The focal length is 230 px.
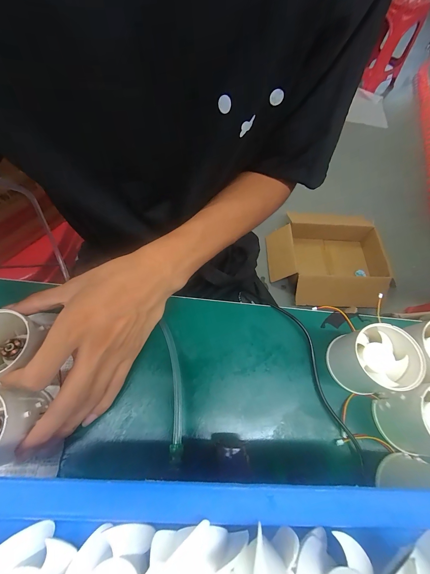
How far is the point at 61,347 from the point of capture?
16.4cm

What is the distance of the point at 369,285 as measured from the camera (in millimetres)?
1066

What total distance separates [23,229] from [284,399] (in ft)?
2.176

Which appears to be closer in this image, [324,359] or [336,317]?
[324,359]

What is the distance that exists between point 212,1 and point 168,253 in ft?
0.625

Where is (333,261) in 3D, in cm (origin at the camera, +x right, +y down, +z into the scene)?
(57.8, -12.6, 113.8)

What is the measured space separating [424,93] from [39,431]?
9.328 feet

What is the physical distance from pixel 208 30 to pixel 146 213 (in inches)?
6.46

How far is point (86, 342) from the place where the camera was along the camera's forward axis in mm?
175

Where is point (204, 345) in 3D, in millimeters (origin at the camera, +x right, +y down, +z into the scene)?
(-11, 58, 232)

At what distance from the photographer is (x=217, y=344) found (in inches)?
9.16

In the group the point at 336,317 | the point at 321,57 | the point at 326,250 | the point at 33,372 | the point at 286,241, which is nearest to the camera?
the point at 33,372

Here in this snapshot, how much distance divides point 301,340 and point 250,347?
53mm

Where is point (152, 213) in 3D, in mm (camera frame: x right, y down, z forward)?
(-73, -85, 272)

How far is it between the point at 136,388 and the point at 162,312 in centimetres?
7.3

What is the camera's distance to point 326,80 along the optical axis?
0.201 meters

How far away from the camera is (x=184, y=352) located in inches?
8.95

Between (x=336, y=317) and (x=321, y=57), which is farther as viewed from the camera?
(x=336, y=317)

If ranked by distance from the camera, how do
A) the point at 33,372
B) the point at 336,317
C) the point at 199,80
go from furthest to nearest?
the point at 336,317
the point at 199,80
the point at 33,372

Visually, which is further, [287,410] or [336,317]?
[336,317]

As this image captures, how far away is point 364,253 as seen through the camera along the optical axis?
3.830ft

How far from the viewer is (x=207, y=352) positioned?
229mm

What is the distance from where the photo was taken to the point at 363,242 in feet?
3.960
